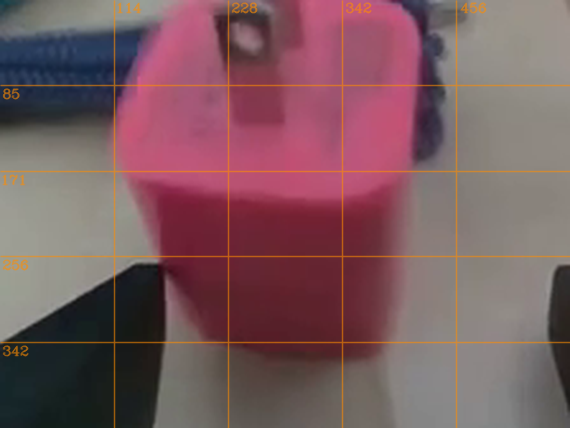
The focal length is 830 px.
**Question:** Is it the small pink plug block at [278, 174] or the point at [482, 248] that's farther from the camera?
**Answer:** the point at [482, 248]

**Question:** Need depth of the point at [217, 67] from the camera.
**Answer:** about 9.9 centimeters

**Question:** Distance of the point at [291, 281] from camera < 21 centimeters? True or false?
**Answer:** true

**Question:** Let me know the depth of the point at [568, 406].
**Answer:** about 10.2 centimeters

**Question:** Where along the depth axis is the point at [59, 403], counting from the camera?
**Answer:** about 7.0 centimeters

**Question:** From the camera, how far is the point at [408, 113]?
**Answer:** about 9.3 centimeters

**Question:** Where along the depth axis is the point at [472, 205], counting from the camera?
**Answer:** about 13.1 centimeters

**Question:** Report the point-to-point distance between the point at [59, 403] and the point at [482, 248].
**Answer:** about 7.5 centimeters

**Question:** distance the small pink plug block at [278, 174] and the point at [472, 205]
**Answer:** about 5.2 centimeters

